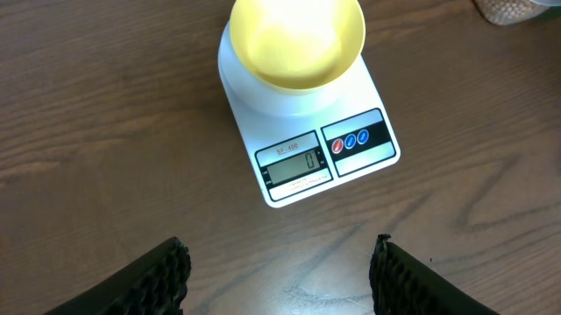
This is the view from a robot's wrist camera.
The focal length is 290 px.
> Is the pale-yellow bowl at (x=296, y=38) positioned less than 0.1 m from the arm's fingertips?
No.
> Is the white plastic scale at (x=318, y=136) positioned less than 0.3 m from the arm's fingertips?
Yes.
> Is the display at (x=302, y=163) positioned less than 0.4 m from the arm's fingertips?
Yes.
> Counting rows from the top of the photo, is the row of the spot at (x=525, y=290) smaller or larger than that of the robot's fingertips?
Larger.
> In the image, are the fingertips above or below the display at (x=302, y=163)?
Below.
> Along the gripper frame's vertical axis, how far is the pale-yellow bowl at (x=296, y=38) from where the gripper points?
0.055 m up.
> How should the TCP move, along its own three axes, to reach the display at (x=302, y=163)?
0.021 m to the right, 0.062 m down, 0.190 m forward.
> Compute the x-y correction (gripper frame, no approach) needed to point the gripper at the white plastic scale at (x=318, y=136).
0.037 m to the right, 0.038 m down.
